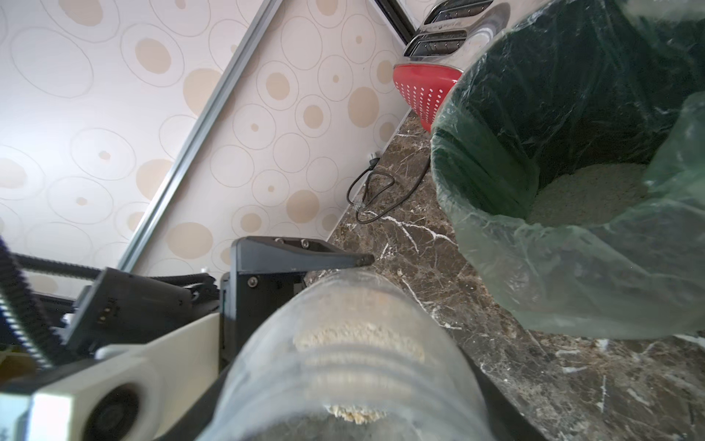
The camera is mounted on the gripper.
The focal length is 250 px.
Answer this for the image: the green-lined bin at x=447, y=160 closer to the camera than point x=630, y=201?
Yes
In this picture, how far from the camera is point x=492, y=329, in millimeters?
Around 360 mm
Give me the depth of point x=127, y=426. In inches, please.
Around 3.8 in
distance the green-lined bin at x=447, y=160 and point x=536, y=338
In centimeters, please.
Around 26.1 cm
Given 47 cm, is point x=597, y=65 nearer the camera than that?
Yes
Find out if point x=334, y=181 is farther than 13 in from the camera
Yes
